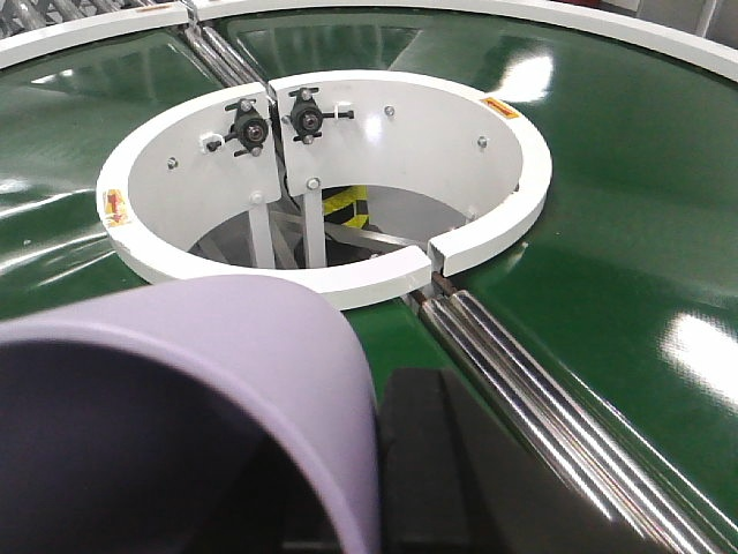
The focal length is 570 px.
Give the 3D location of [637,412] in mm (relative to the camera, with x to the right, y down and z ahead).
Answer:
(247, 144, 529)

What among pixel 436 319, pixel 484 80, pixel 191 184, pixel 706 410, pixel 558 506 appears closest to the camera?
pixel 558 506

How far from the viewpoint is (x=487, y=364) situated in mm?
574

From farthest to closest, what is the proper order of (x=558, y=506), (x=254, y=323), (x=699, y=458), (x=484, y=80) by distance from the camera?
(x=484, y=80) → (x=699, y=458) → (x=254, y=323) → (x=558, y=506)

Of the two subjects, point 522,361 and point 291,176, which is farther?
point 291,176

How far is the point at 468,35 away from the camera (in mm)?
1300

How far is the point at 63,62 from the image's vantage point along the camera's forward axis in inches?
46.69

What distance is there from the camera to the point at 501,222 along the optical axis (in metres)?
0.69

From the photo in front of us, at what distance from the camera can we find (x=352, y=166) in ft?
3.70

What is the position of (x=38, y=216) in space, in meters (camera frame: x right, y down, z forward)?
(-0.443, -0.054, 0.776)

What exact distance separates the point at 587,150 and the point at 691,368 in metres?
0.43

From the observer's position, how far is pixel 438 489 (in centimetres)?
7.9

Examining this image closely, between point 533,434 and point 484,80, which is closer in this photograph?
point 533,434

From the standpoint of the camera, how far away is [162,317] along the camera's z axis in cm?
9.2

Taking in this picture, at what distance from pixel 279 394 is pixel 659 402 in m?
0.55

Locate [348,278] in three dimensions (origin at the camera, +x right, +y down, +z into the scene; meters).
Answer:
(-0.021, 0.024, 0.615)

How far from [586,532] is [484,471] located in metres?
0.02

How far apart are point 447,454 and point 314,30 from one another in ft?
4.49

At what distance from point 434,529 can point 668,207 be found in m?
0.82

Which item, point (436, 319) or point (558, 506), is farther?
point (436, 319)

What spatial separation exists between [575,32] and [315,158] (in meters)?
0.68

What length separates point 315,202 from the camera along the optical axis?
1171 mm

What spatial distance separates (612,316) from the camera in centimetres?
62.3
